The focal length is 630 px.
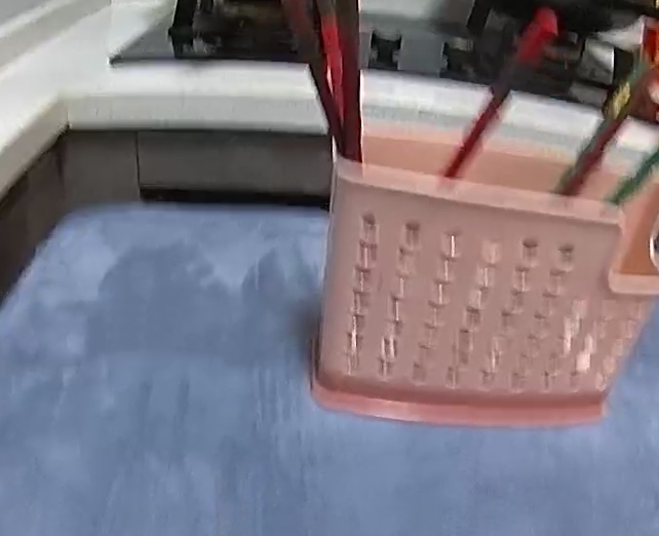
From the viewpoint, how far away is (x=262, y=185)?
0.706m

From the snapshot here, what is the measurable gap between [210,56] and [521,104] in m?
0.367

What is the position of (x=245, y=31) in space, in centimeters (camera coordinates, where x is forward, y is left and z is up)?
(82.6, 11.3, 33.0)

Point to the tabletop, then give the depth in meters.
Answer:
(172, 101), 0.636 meters

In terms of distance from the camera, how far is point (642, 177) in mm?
274

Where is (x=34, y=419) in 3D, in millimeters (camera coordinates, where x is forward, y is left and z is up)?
(323, 168, -79)

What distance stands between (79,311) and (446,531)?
10.78 inches

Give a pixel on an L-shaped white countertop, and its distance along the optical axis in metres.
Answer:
(8, 151), 0.509 metres

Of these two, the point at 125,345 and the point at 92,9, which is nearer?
the point at 125,345

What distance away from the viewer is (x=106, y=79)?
2.170 ft

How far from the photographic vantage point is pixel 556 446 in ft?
1.117

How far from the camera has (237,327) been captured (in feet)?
1.320

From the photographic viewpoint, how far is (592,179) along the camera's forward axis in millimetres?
331

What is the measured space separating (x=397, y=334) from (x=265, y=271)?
6.32 inches

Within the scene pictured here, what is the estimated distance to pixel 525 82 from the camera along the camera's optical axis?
780mm

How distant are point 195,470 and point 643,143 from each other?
626mm

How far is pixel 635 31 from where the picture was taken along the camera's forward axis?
1099 mm

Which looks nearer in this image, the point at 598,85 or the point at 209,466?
the point at 209,466

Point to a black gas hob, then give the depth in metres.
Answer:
(389,40), 0.746 metres

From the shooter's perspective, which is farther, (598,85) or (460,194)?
(598,85)
